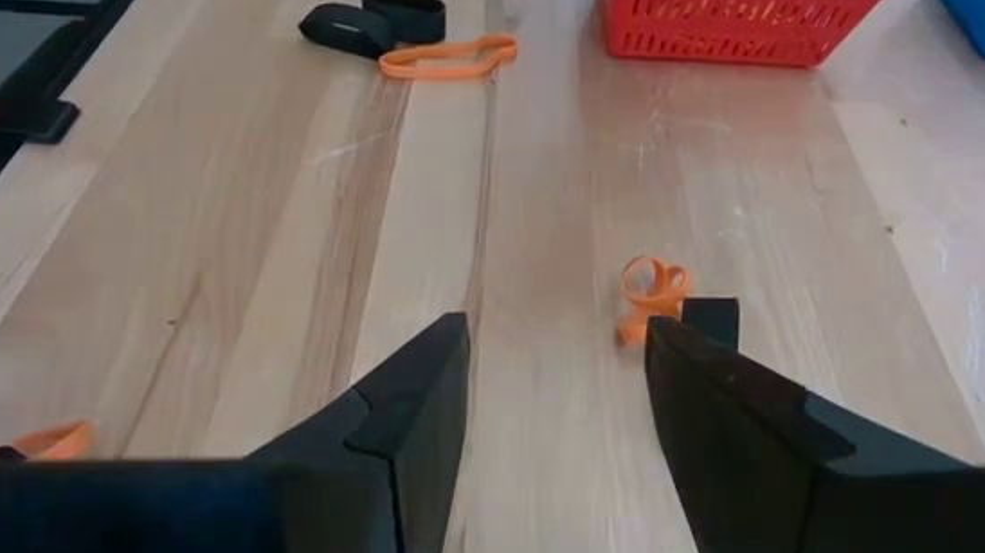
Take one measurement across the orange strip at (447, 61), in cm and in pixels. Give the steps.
Physical span ≈ 7.7 cm
Edges: (385, 72), (516, 50)
Span in pixels = √((516 - 385)² + (72 - 50)²) = 133 px
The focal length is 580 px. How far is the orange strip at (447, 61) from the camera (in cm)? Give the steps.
Distance = focal length × physical span / span in pixels = 580 × 7.7 / 133 = 33.6 cm
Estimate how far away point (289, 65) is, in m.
0.328
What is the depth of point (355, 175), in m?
0.279
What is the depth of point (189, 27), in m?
0.345
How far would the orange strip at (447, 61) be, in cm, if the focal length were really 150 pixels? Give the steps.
Distance = focal length × physical span / span in pixels = 150 × 7.7 / 133 = 8.7 cm
